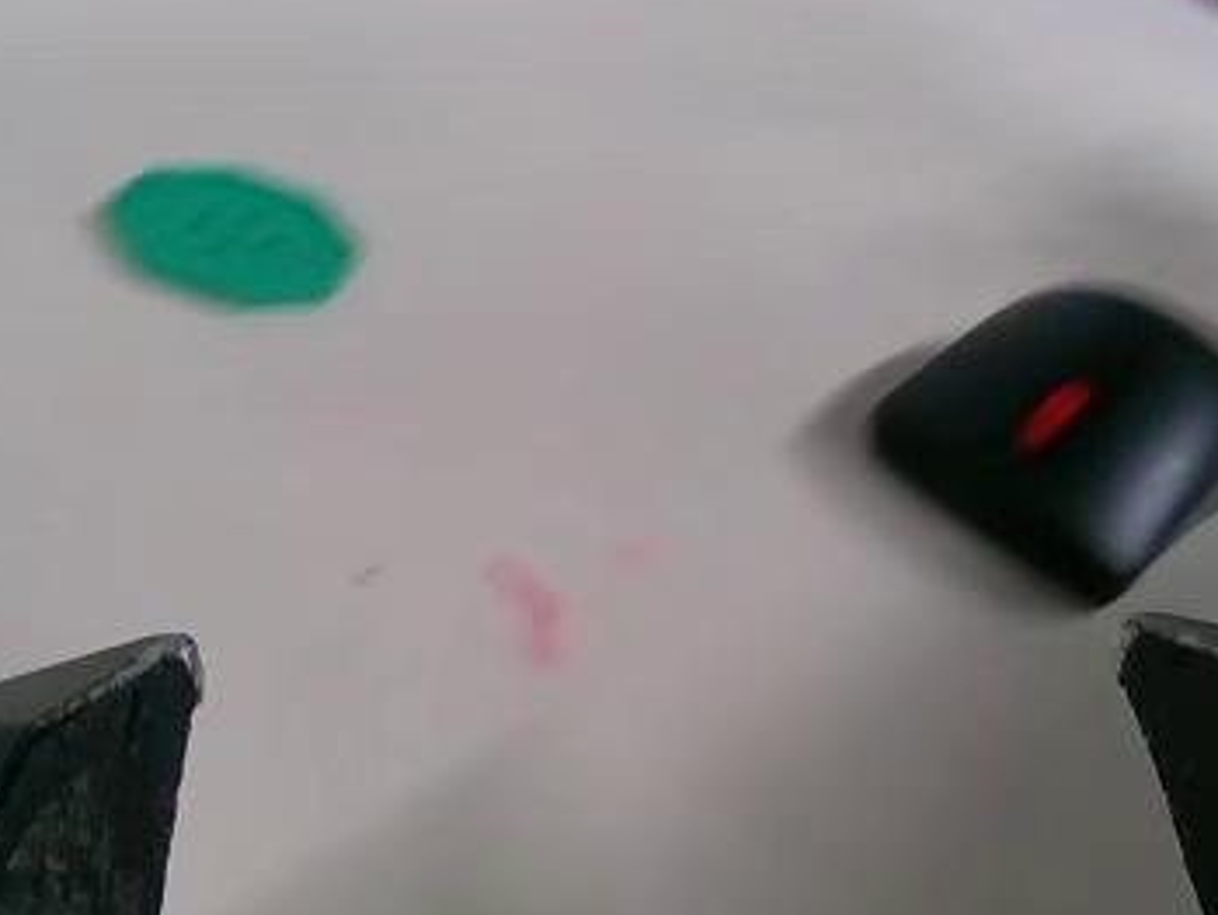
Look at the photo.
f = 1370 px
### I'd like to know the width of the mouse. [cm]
5.6

